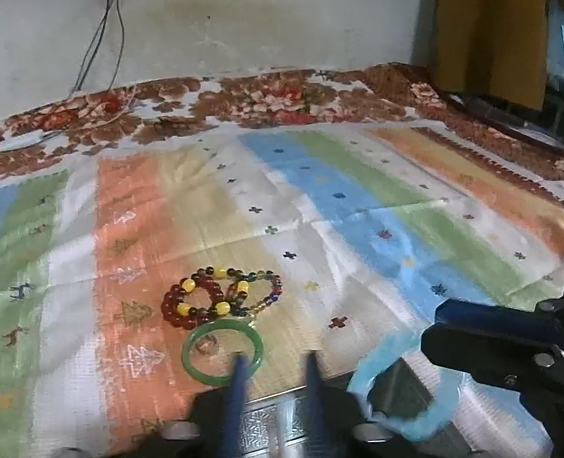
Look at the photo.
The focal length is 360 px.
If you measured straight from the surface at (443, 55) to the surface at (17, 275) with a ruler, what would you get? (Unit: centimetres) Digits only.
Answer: 137
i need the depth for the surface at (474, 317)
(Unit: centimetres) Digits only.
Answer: 13
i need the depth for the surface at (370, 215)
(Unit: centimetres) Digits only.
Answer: 53
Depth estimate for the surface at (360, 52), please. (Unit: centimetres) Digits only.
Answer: 126
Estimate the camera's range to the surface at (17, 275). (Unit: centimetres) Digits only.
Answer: 38
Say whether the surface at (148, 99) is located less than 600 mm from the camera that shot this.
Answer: no
